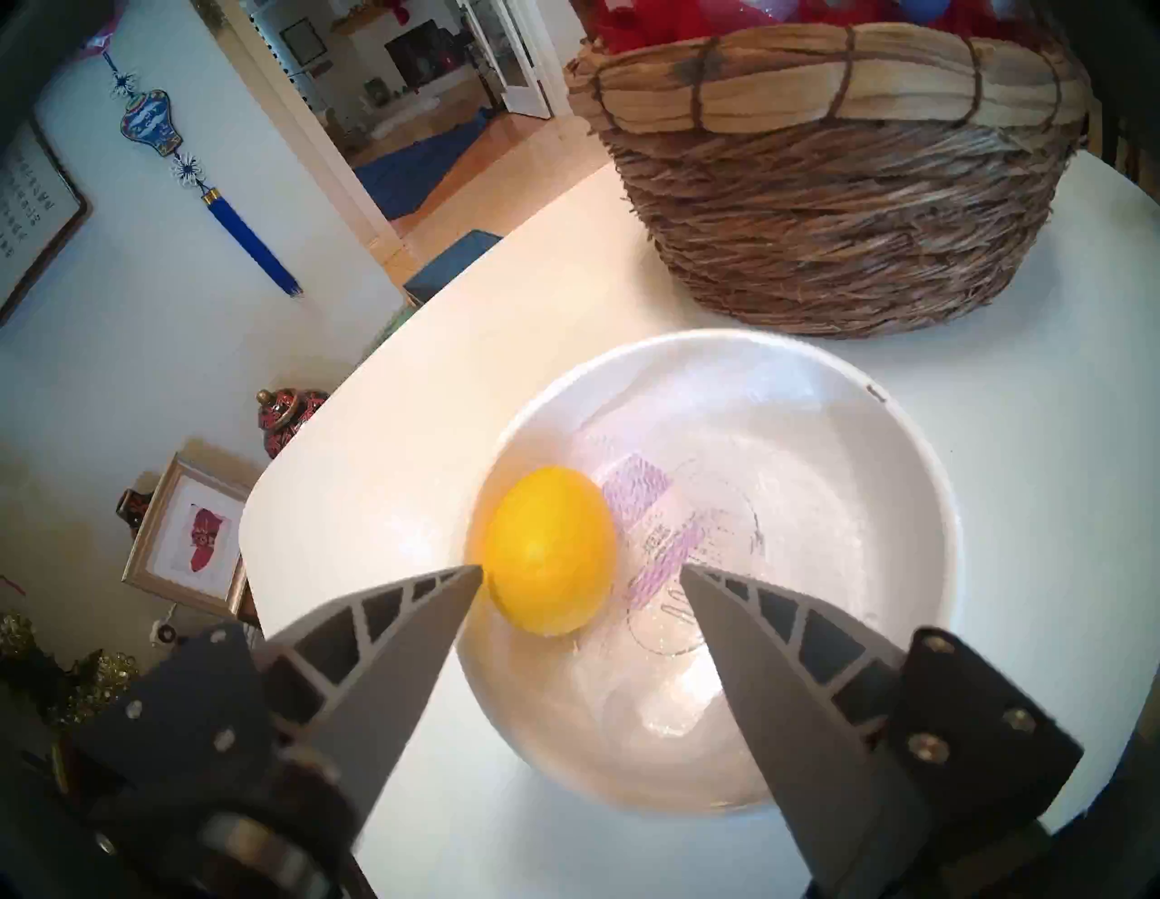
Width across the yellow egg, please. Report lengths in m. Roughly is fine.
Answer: ~0.04 m
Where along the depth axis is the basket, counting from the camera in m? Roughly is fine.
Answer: ~0.13 m
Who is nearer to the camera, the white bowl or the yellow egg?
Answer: the yellow egg
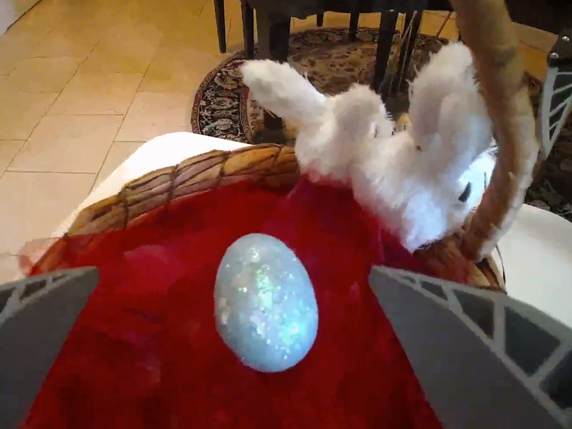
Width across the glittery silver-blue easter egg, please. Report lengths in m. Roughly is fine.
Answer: ~0.04 m
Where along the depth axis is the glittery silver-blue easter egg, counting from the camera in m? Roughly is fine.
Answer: ~0.15 m
